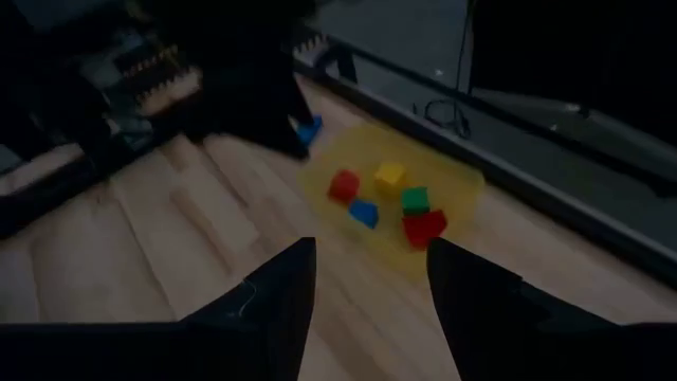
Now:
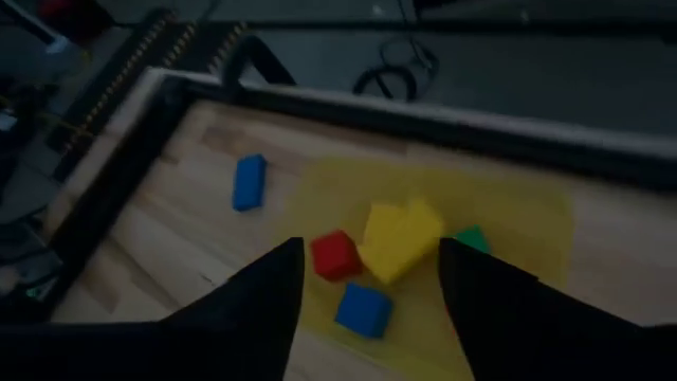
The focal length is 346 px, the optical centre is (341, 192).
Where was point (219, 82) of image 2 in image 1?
[312, 65]
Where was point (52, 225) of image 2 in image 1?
[151, 108]
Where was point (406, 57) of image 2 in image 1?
[447, 118]
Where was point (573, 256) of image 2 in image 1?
[481, 229]
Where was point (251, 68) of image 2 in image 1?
[335, 64]
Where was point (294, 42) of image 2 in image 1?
[359, 69]
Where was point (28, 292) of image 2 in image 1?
[125, 138]
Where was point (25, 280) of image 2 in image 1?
[125, 131]
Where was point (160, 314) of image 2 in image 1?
[214, 185]
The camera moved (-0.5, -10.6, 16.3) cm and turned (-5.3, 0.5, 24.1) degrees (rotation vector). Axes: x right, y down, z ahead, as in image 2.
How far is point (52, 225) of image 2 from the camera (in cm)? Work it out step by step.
In image 1: (151, 108)
Lens distortion: small
Corrected for the turn = (151, 108) rotated by (5.3, -0.5, -24.1) degrees = (119, 162)
Parallax in x = 119 - 52 = 67 px
Pixels from centre = 119 - 341 = -222 px
Depth = (focal length × move right - pixels from centre × move ahead) / parallax = (346 × (-0.5) - (-222) × 16.3) / 67 = (-173 - (-3618.6)) / 67 = 3445.6 / 67 = 51.4 cm
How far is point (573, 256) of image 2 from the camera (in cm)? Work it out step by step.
In image 1: (481, 229)
Lens distortion: small
Corrected for the turn = (481, 229) rotated by (5.3, -0.5, -24.1) degrees = (474, 138)
Parallax in y = 138 - 256 = -118 px
Pixels from centre = 138 - 192 = -54 px
Depth = (focal length × move down - pixels from centre × move ahead) / parallax = (346 × (-10.6) - (-54) × 16.3) / (-118) = (-3667.6 - (-880.2)) / (-118) = -2787.4 / (-118) = 23.6 cm
